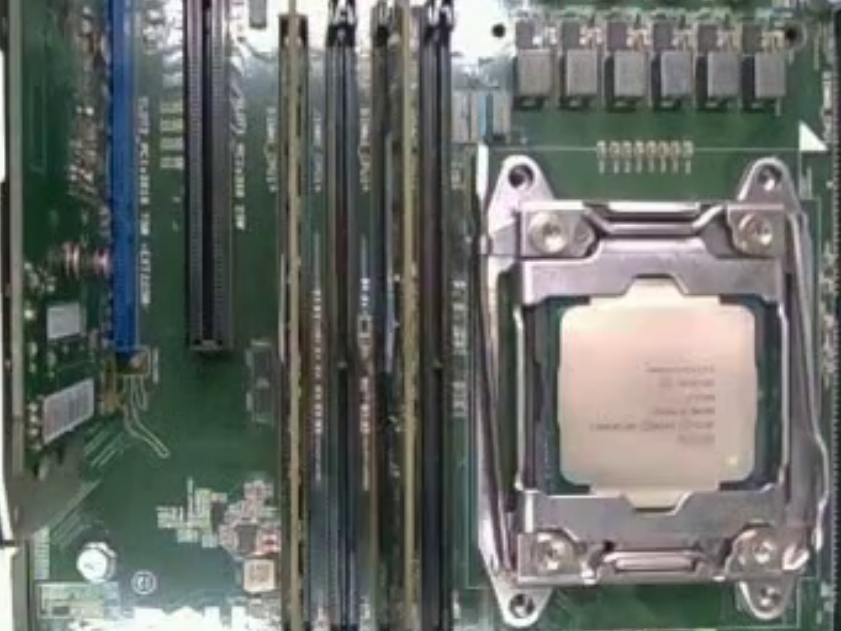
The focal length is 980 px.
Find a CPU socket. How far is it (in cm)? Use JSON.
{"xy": [647, 373], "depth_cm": 21.0}
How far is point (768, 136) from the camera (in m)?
0.217
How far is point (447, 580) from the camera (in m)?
0.214
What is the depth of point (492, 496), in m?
0.213
